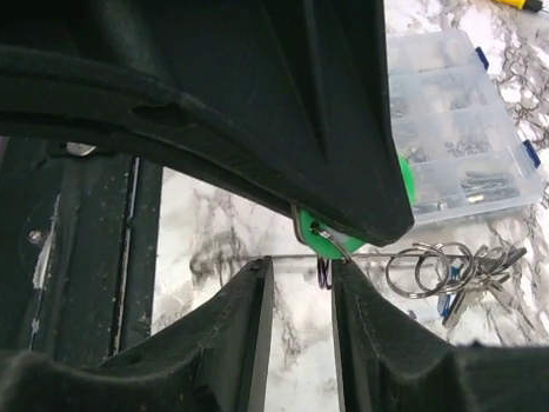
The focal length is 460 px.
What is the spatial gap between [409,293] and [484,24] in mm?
347

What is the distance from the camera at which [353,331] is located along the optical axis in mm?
88

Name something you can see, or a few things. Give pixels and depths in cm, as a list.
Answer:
- green key (322, 233): 12.0 cm

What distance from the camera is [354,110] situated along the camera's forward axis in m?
0.115

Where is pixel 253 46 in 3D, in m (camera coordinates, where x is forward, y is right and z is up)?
(0.096, -0.004, 0.033)

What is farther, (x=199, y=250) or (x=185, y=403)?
(x=199, y=250)

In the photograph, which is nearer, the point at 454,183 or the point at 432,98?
the point at 454,183

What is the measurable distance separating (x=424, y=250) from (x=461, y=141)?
116 millimetres

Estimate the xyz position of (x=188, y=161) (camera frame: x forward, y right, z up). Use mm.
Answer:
(105, -19, 10)

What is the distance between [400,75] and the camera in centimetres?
47.8

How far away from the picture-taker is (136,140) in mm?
98

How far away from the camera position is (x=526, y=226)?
15.30 inches

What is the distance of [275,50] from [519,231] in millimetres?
363

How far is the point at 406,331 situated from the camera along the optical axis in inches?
3.29

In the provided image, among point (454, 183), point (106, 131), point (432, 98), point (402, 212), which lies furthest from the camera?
point (432, 98)

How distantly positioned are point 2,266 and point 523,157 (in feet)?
1.510

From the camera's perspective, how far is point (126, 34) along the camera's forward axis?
71 millimetres

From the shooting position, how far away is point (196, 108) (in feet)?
0.257
